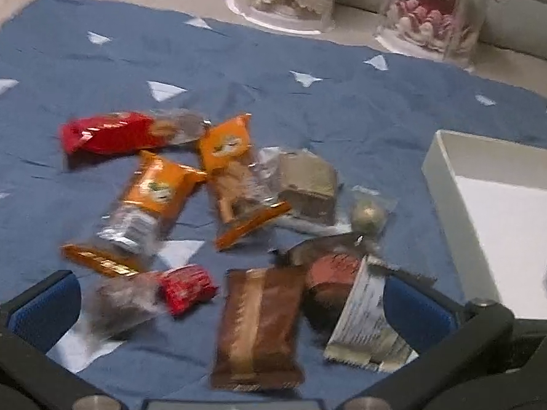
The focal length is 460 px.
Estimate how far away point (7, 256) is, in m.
0.272
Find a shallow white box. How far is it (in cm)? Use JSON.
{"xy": [515, 206], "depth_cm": 42.2}
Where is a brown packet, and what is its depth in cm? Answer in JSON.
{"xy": [258, 325], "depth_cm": 26.4}
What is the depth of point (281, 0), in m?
0.716
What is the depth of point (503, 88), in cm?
62.2
